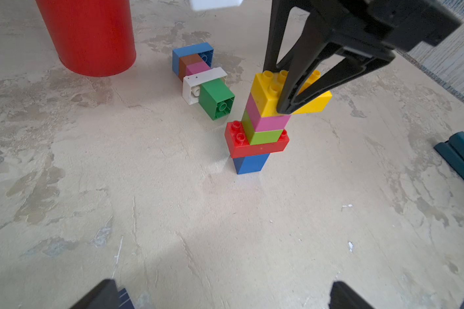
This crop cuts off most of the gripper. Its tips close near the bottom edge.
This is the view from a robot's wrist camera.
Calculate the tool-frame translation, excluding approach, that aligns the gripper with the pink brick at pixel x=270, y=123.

Right: 40 millimeters; up: 30 millimeters

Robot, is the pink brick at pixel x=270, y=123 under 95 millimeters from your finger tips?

No

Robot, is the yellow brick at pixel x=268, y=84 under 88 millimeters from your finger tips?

No

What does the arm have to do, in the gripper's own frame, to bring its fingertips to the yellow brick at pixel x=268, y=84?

Right: 35 millimeters; up: 62 millimeters; forward: 131 millimeters

